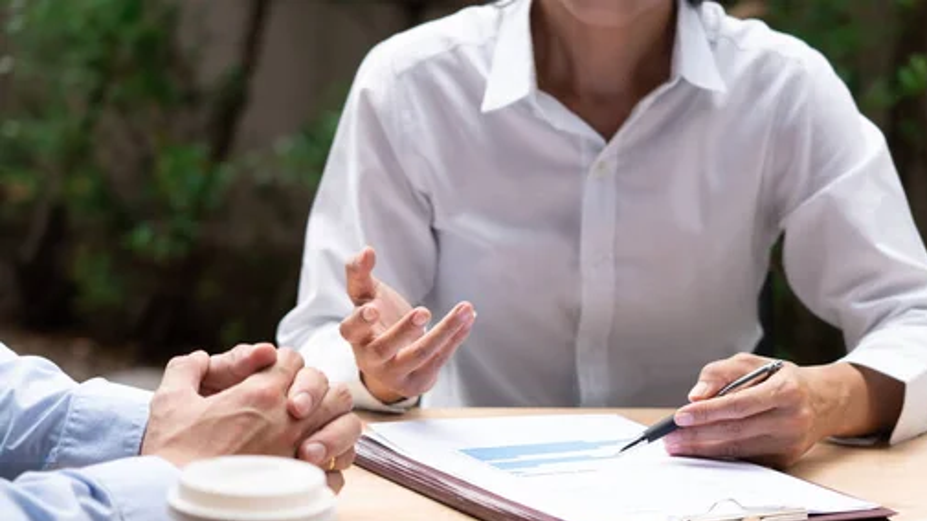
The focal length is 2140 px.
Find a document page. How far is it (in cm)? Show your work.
Location: (597, 470)
Endpoints: (369, 437), (872, 507)
Span in pixels = sqrt((872 - 369)^2 + (507 - 437)^2) = 508 px
Real span ≈ 32.4 cm
Depth = focal length * real span / span in pixels = 2140 * 32.4 / 508 = 136.5 cm
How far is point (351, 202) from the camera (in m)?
1.765
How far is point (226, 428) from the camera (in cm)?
125.6
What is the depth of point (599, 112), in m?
1.823
